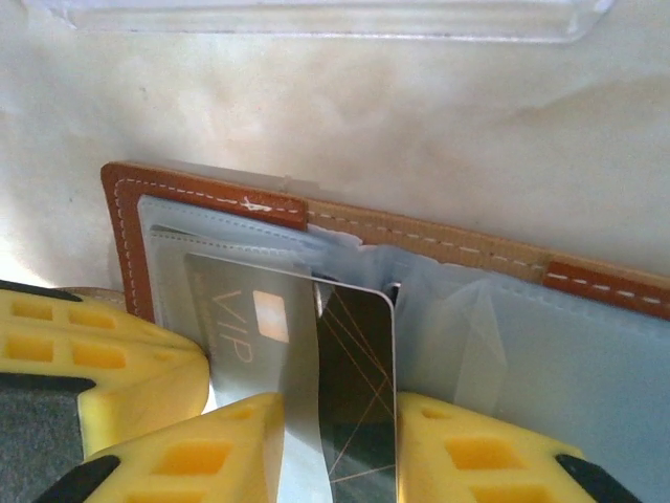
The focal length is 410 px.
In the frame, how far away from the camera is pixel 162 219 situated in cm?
9.8

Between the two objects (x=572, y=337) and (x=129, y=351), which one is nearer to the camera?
(x=572, y=337)

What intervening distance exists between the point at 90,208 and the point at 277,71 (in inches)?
2.91

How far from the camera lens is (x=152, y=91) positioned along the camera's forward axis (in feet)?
0.297

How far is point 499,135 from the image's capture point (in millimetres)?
64

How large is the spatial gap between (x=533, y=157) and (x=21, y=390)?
88mm

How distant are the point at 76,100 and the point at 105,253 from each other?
0.141 ft

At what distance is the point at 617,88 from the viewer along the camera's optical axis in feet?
0.183

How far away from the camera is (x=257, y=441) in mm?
68

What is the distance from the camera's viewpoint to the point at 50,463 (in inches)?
2.68

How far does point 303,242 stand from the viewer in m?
0.083

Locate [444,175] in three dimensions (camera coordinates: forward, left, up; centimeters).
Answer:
(7.0, -1.9, 1.4)

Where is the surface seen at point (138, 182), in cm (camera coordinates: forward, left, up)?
(9.8, 4.7, 1.8)

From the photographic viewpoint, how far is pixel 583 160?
61mm

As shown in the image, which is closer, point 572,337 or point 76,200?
point 572,337

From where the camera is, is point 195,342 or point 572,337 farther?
point 195,342
